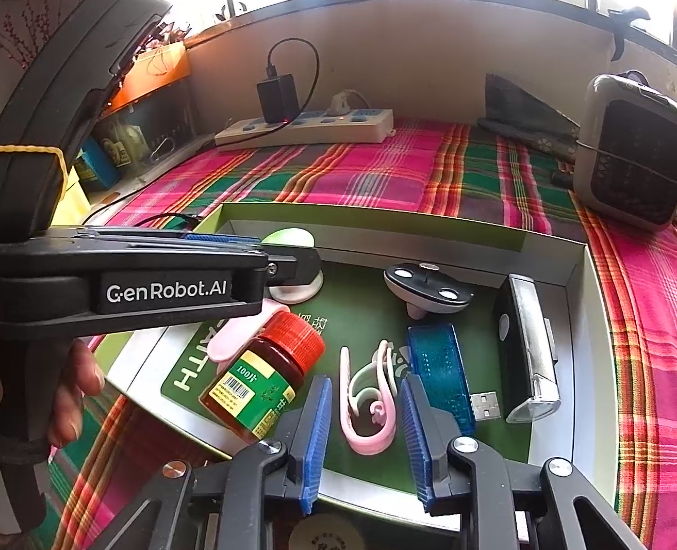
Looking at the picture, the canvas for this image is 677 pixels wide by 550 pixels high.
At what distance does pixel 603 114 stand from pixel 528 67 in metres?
0.20

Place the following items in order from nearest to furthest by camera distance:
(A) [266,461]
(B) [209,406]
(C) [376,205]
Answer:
(A) [266,461], (B) [209,406], (C) [376,205]

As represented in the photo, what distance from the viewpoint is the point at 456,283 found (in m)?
0.15

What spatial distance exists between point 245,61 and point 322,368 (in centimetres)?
53.6

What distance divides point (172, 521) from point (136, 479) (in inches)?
4.41

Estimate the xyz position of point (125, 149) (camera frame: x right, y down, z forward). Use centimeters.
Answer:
(-39.0, -23.6, 44.9)

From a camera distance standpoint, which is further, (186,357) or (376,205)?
(376,205)

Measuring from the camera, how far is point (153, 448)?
128mm

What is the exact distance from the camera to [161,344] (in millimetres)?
175

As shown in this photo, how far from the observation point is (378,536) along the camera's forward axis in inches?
3.58

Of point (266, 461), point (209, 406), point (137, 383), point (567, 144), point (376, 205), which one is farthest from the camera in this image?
point (567, 144)

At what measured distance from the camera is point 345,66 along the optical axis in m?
0.40

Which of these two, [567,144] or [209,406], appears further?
[567,144]

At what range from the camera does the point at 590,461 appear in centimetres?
7.8

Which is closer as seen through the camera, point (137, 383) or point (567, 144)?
point (137, 383)

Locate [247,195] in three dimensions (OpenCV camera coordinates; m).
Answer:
(-0.090, -0.079, 0.299)

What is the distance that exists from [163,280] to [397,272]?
4.67 inches

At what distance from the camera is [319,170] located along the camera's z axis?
0.32 metres

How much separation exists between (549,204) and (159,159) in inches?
23.88

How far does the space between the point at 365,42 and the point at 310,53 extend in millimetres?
90

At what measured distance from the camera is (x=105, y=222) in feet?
1.19

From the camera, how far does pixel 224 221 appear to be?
225 mm

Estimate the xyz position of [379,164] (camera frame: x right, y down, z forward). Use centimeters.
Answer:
(4.1, -11.5, 31.3)
